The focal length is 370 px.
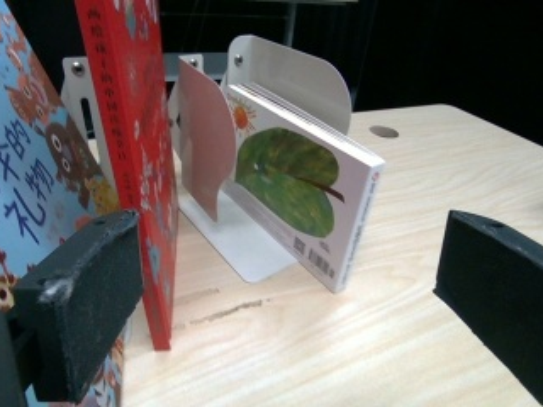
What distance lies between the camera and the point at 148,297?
221 mm

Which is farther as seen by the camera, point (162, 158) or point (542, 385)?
point (162, 158)

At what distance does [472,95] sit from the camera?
5.478 ft

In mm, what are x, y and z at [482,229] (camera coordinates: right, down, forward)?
(49, 6, 87)

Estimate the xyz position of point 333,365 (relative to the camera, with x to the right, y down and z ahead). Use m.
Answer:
(0.045, 0.117, 0.267)

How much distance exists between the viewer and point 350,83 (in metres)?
2.851

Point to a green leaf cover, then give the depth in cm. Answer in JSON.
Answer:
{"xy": [292, 182], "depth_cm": 32.0}

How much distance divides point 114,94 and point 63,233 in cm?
11.3

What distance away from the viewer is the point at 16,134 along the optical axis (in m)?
0.199

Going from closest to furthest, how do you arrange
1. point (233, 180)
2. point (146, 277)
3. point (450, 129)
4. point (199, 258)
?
1. point (146, 277)
2. point (199, 258)
3. point (233, 180)
4. point (450, 129)

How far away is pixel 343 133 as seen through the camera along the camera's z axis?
0.300 metres

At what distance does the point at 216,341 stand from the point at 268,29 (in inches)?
91.33

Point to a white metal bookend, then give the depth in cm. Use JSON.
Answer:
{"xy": [297, 72], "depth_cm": 31.5}

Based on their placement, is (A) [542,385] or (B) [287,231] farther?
(B) [287,231]

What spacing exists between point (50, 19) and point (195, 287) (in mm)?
1831

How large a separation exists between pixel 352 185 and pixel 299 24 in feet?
8.188

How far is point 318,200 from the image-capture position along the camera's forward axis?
0.993 feet

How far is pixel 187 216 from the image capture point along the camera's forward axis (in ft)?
1.252

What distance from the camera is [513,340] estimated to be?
7.9 centimetres
